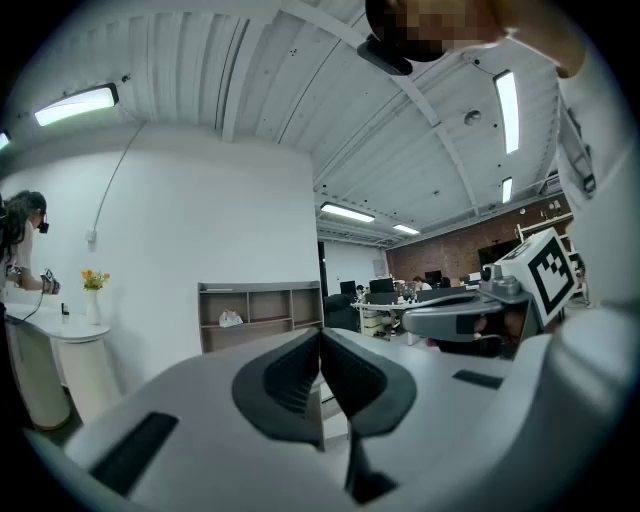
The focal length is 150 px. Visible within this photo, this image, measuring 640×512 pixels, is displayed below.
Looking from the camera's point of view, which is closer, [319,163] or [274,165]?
[274,165]

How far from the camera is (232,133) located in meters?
1.100

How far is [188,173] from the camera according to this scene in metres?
0.944

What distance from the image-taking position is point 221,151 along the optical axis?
44.60 inches

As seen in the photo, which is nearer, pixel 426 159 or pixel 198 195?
pixel 198 195

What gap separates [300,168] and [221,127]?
1008 millimetres

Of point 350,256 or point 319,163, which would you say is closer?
point 319,163

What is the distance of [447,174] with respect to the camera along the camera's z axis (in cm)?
201.1

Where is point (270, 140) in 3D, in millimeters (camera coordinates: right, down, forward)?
(-572, -1330, 1458)

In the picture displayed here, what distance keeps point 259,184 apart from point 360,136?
1309 millimetres

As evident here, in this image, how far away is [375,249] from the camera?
4.747m

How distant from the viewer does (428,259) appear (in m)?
4.386

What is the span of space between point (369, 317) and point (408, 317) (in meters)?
3.501

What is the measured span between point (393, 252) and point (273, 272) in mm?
4840

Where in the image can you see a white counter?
(45, 344)

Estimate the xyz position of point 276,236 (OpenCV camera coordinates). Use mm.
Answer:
(-372, -158, 1260)

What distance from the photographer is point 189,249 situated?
881 mm

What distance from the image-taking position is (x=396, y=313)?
9.815ft
